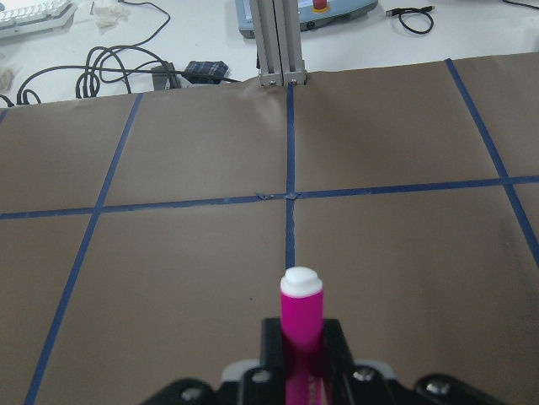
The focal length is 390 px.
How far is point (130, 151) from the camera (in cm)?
55.6
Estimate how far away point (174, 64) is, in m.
0.813
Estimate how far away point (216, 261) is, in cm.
42.6
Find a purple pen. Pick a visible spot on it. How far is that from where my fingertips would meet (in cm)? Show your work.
Where the fingertips would meet: pixel (299, 343), depth ≈ 16.0 cm
Purple pen: pixel (301, 291), depth ≈ 13.9 cm
Ahead = object depth - fingertip depth = 13.9 - 16.0 = -2.1 cm
Right of the fingertips ≈ -0.1 cm
Down from the fingertips ≈ -2.6 cm
Distance = √(ahead² + right² + down²) = √((-2.1)² + (-0.1)² + (-2.6)²) = 3.3 cm
